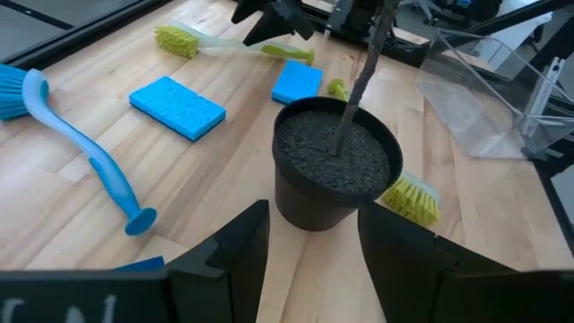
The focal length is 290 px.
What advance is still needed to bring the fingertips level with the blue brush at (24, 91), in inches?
About 8.6 inches.

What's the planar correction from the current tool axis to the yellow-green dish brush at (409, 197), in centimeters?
The alignment correction needed for the yellow-green dish brush at (409, 197) in the gripper frame is 12.6 centimeters to the right and 9.3 centimeters down.

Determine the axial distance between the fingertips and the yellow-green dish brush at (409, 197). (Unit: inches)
Still 7.9 inches.

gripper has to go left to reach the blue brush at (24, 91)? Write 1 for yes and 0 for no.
1

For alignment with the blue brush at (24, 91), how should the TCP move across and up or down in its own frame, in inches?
The sideways and vertical offset from the gripper's axis to the blue brush at (24, 91) is 11.6 inches to the left and 0.9 inches up.

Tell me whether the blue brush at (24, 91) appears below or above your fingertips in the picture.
The blue brush at (24, 91) appears above the fingertips in the picture.

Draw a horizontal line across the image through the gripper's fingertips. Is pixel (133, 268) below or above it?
Pixel (133, 268) appears below the gripper's fingertips in the image.

